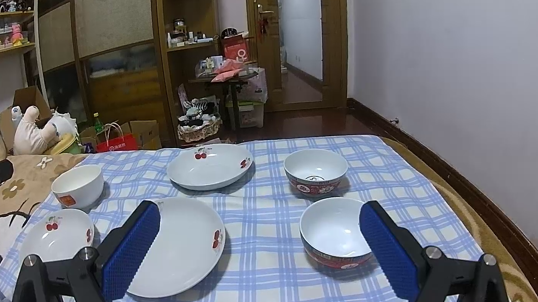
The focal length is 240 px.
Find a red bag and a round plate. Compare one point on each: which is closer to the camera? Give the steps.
Red bag: pixel (125, 141), depth: about 111.2 cm
Round plate: pixel (210, 167), depth: about 52.0 cm
Compare the depths: 52.0 < 111.2
Closer: round plate
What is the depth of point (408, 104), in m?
1.333
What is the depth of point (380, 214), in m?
0.086
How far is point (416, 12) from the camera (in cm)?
104.6
